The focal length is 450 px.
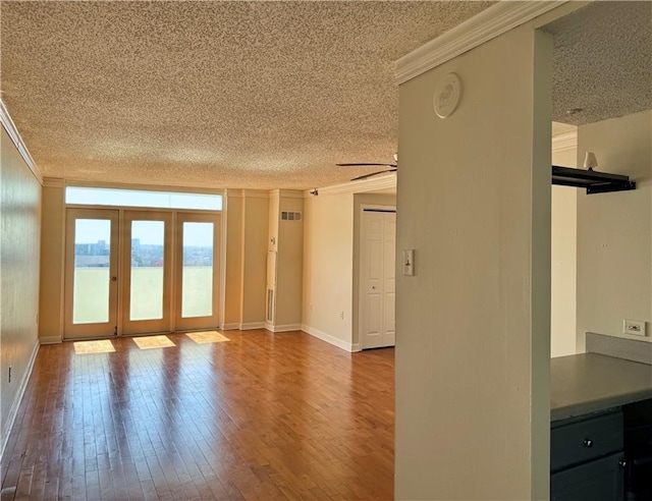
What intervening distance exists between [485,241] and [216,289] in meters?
6.92

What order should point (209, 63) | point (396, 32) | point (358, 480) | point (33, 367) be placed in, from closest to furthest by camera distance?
1. point (396, 32)
2. point (209, 63)
3. point (358, 480)
4. point (33, 367)

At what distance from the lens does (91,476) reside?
2.93 meters

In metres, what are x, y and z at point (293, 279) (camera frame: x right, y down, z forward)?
(-0.57, 0.52, 8.05)

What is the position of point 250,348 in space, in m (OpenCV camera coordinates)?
(-1.13, 1.46, 6.68)

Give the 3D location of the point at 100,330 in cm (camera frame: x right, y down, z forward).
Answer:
(-364, 129, 725)

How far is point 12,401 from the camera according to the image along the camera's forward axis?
12.7 feet

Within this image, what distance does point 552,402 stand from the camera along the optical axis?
68.5 inches

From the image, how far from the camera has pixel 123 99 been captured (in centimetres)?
285

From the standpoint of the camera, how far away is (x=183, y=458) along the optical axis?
3.18 meters

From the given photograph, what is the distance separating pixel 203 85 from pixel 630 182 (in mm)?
2424

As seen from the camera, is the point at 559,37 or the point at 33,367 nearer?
the point at 559,37

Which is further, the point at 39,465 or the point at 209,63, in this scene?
the point at 39,465

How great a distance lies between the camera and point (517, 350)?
158cm

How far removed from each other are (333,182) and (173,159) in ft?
8.32

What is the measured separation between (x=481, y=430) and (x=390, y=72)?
1.75 metres

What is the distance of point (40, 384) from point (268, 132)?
3703 mm

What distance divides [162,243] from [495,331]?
22.5 ft

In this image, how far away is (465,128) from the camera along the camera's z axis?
183cm

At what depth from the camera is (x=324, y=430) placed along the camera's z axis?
12.3ft

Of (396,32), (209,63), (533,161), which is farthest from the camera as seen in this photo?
(209,63)

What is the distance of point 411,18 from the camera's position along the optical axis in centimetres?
177

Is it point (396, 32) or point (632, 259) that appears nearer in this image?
point (396, 32)
